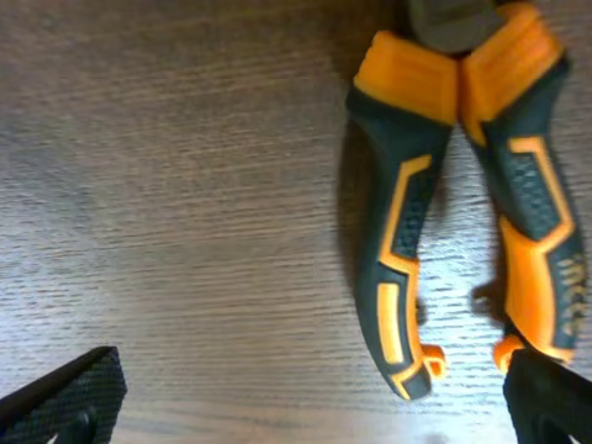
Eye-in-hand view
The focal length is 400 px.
Prompt: Is the surface at (402,186) less than 6 inches from the camera? Yes or no?
Response: Yes.

Prompt: Which one is farther, camera-wise: the surface at (445,408) or the surface at (193,147)?
Response: The surface at (445,408).

Prompt: In this picture, how far from the camera is the surface at (160,402) in inches?
Response: 6.4 inches.

Prompt: Looking at this photo, is the surface at (223,312) or the surface at (406,232) farther from where the picture was taken?
Response: The surface at (223,312).

Prompt: Range to the surface at (101,231) in inches?
Response: 4.8 inches.

